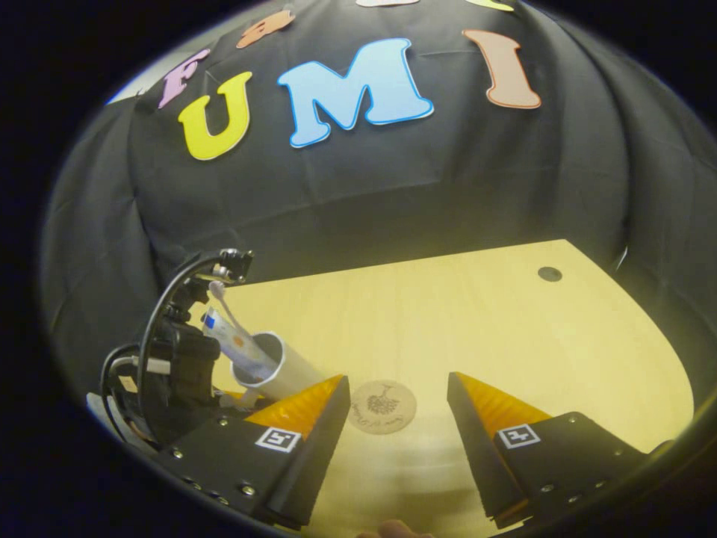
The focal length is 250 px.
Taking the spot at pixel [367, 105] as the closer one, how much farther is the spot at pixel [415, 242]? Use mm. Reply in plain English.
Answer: It's 164 mm farther away.
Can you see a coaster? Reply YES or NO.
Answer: YES
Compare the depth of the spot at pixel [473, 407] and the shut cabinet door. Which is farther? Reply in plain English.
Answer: I can't see the shut cabinet door here.
